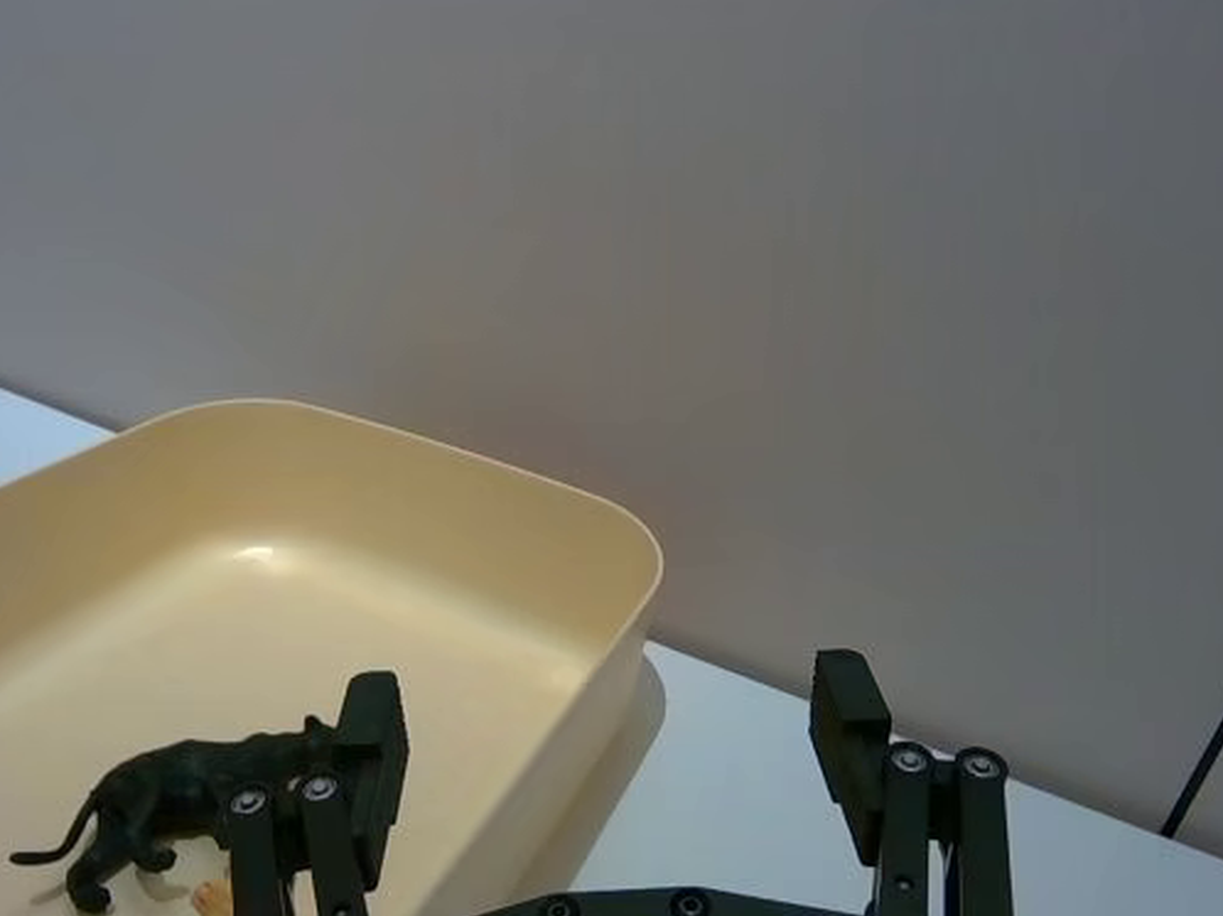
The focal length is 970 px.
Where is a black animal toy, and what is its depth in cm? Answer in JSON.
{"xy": [170, 791], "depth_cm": 33.9}
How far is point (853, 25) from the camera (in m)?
0.328
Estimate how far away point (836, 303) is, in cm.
37.0
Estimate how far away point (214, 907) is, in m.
0.314
